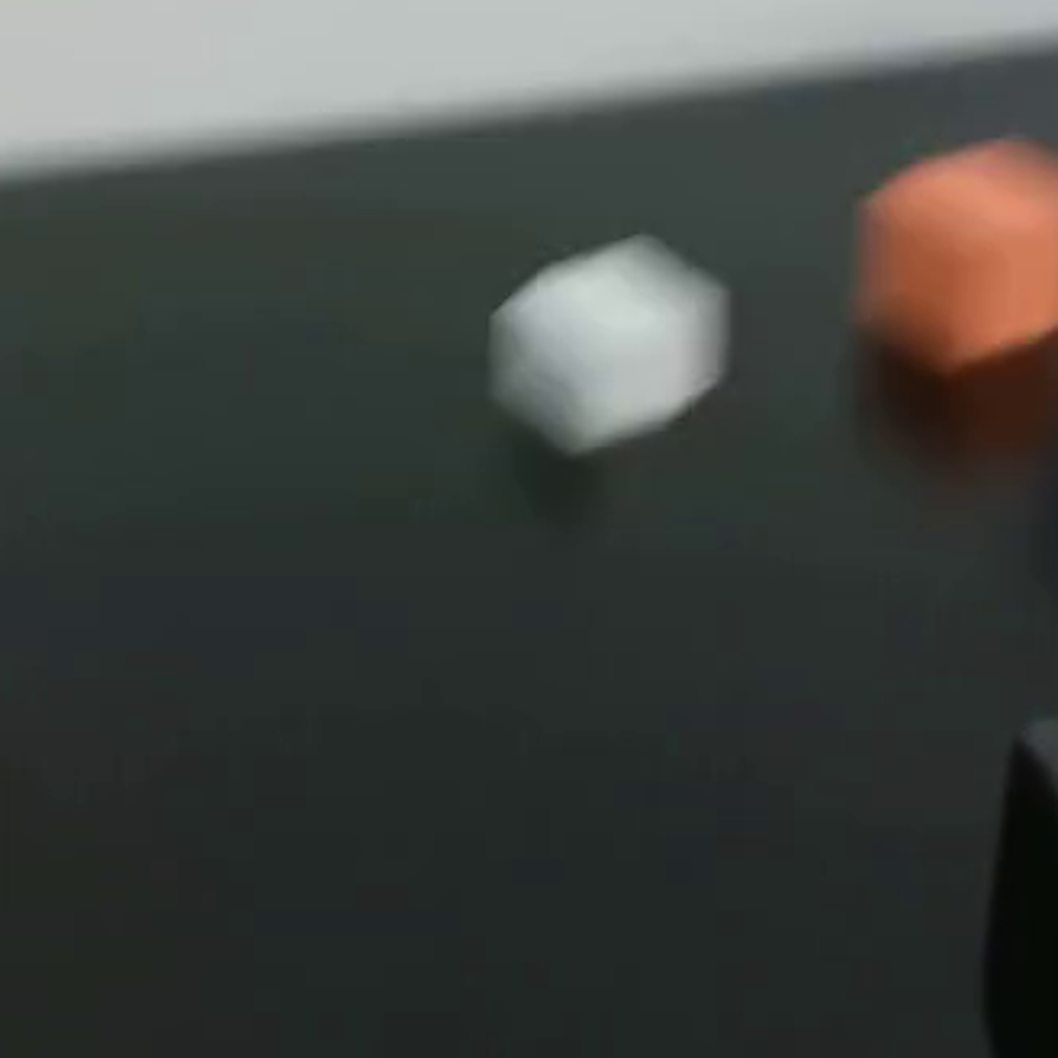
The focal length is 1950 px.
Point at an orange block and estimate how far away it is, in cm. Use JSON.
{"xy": [982, 246], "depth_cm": 48.5}
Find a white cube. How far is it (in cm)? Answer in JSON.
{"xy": [612, 342], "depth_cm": 46.1}
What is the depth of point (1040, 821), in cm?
10.3
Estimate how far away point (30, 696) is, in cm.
38.5
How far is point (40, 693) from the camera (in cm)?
38.6
